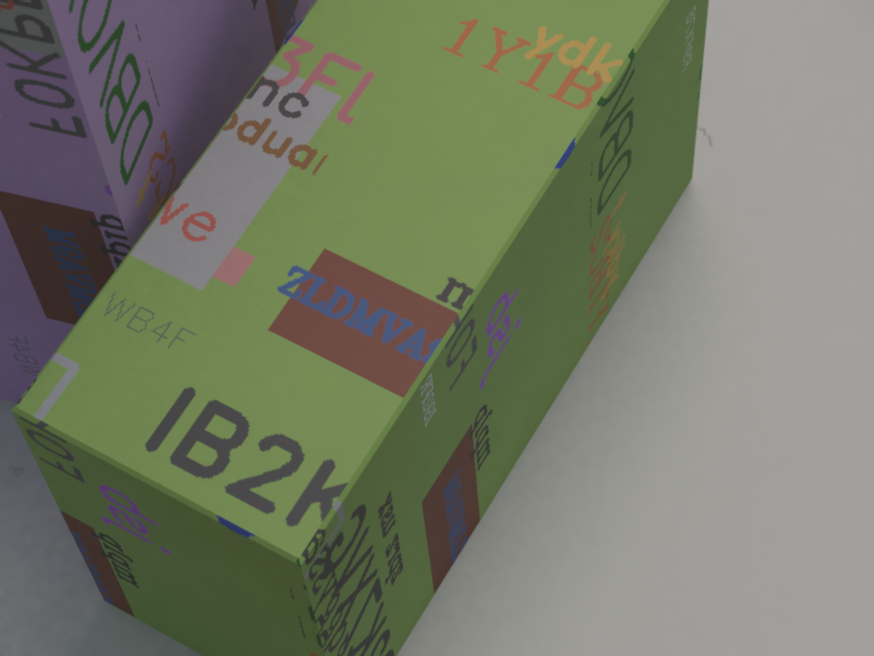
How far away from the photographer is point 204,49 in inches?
16.88

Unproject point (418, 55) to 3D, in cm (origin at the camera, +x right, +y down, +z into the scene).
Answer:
(-0.4, -5.3, 42.3)

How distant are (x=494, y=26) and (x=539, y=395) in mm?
88

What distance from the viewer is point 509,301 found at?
41.9 cm

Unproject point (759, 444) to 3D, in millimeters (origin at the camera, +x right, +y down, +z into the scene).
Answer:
(71, 26, 481)

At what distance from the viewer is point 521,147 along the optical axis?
0.412 metres

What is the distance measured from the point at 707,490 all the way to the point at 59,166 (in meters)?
0.165

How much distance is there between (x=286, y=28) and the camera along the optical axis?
48.2cm

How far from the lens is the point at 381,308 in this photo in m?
0.397

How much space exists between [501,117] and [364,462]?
0.249 ft

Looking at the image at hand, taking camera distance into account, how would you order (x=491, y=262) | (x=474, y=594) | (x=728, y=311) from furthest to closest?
(x=728, y=311) > (x=474, y=594) > (x=491, y=262)

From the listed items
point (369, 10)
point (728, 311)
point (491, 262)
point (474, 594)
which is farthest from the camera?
point (728, 311)

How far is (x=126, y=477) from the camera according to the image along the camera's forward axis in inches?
15.21

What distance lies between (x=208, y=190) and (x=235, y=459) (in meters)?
0.057

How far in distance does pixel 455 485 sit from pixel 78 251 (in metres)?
0.089

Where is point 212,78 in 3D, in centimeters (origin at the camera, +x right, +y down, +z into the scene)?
(-4.5, -5.0, 43.8)

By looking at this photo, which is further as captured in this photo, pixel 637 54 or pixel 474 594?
pixel 474 594

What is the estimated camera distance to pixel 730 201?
51.2 centimetres

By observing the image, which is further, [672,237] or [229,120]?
[672,237]

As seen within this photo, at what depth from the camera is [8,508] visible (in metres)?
0.483

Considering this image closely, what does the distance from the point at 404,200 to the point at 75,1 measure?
7.9cm

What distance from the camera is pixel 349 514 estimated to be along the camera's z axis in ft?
1.267

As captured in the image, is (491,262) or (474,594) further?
(474,594)
